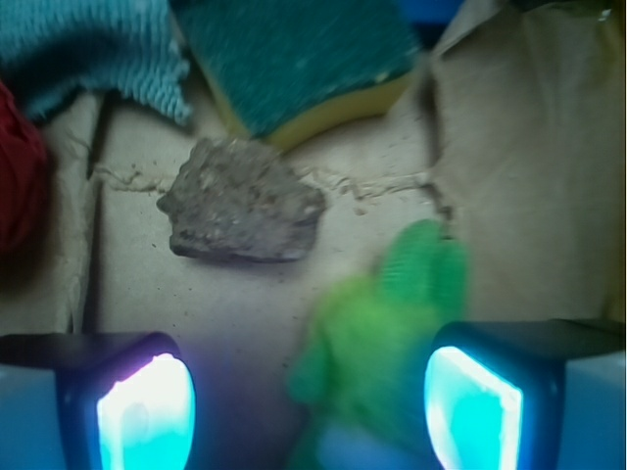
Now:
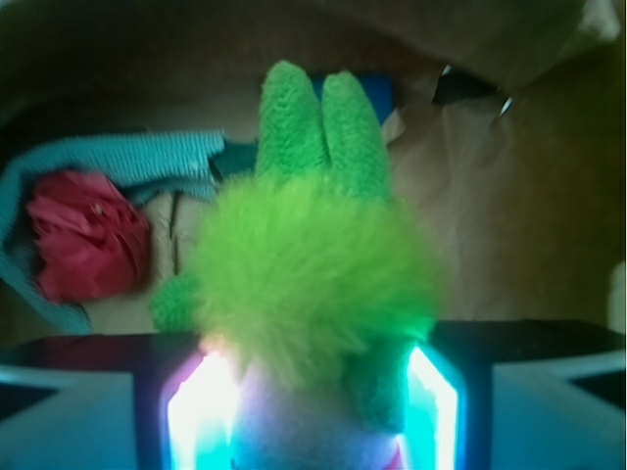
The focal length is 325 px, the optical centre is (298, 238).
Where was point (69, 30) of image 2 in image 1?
out of view
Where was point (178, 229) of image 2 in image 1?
[107, 168]
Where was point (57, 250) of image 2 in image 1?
out of view
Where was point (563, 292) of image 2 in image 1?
out of view
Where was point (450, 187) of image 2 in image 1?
[548, 122]
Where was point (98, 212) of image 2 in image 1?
out of view
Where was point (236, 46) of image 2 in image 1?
out of view
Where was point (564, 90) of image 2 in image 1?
out of view
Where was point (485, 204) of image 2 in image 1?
[602, 144]
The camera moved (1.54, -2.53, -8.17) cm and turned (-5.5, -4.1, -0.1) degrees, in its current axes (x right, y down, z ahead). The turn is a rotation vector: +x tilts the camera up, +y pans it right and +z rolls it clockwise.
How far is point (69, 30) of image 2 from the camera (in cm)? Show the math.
In image 1: out of view, so can't triangulate
Depth by eye ≈ 12.1 cm
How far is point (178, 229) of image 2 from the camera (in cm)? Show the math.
In image 1: (107, 168)
Lens distortion: small
Corrected for the turn = (107, 168) rotated by (5.5, 4.1, 0.1) degrees = (133, 138)
Shift in y = 138 - 229 = -91 px
Pixels from centre = 138 - 238 = -100 px
Depth = (focal length × move down - pixels from centre × move ahead) / shift = (325 × (-2.53) - (-100) × (-8.17)) / (-91) = (-822.25 - 817) / (-91) = -1639.25 / (-91) = 18.0 cm
